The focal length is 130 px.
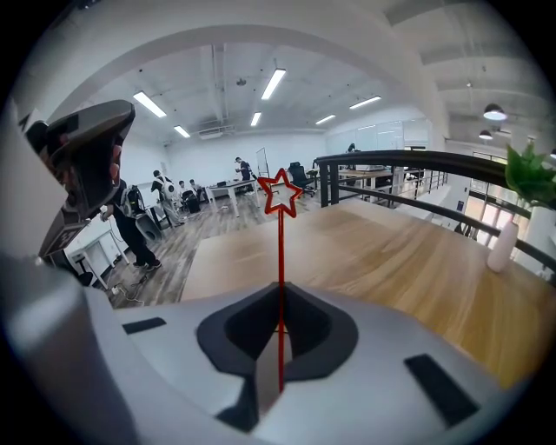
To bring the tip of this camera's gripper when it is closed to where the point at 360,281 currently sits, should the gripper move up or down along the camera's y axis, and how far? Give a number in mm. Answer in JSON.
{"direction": "down", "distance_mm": 70}

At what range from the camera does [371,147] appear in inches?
168.37

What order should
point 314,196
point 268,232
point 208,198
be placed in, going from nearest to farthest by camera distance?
point 268,232 → point 314,196 → point 208,198

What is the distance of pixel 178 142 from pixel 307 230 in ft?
24.649

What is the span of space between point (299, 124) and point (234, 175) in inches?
159.11

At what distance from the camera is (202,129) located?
4556mm

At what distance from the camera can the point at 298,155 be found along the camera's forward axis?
6.277 metres

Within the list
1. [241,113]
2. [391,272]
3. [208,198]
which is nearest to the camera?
[391,272]

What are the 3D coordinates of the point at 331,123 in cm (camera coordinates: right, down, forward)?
(258.2, -496.2, 563.8)

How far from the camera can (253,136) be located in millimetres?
5556

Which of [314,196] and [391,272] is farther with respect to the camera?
[314,196]

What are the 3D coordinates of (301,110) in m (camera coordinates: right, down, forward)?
(0.919, -5.100, 5.052)

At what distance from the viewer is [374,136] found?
4007 mm

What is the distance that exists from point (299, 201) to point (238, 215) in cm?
166.7

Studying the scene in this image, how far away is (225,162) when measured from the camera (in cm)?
564.9

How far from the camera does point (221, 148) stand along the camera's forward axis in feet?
17.688

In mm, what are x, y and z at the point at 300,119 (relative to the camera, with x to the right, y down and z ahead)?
(933, -4987, 5545)

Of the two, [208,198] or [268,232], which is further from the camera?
[208,198]

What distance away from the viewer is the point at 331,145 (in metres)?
6.052

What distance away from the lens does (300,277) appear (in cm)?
26.6

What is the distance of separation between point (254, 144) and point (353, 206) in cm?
641.8

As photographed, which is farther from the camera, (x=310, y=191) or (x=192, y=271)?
(x=310, y=191)

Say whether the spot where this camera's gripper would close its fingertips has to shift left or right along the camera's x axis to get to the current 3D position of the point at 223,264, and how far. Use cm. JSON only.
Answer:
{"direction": "left", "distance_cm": 15.4}

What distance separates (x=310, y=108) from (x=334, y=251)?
6.954 metres

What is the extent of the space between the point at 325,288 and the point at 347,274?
62mm

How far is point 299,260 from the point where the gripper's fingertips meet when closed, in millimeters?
226

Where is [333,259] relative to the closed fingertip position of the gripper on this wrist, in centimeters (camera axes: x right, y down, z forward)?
(13.4, 4.3, 19.5)
